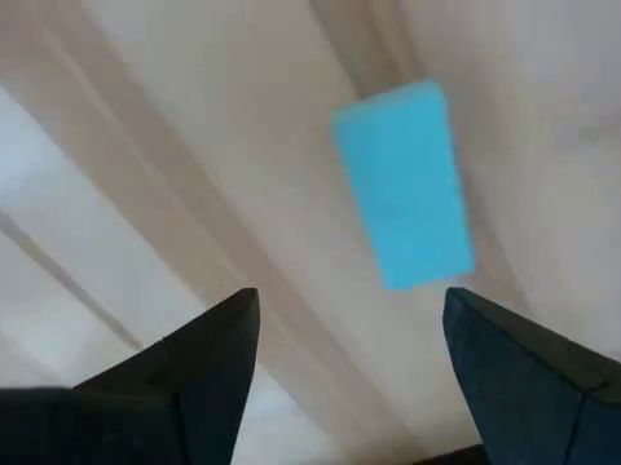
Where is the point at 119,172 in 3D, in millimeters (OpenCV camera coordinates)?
(-63, -20, 139)

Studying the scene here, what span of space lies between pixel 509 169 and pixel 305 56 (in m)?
0.072

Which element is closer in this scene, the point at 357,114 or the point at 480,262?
the point at 357,114

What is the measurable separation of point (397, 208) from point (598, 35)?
70 mm

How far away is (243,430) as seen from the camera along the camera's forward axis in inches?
8.38

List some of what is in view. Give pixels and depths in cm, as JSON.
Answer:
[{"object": "light blue block", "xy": [404, 202], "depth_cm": 11.8}]

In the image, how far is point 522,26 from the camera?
11.1 centimetres

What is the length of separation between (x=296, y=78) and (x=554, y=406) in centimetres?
10.0

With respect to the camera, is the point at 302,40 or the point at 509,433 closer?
the point at 509,433

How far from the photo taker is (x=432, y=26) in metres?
0.112

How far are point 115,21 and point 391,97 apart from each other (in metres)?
0.078

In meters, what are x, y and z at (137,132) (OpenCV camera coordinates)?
(-0.054, -0.031, 0.132)

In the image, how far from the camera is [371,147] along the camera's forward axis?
11.2 centimetres

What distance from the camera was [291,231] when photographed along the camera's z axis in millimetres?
148

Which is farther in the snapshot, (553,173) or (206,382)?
(553,173)

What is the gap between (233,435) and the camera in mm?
84

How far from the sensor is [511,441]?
0.248 feet

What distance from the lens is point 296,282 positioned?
0.160 metres
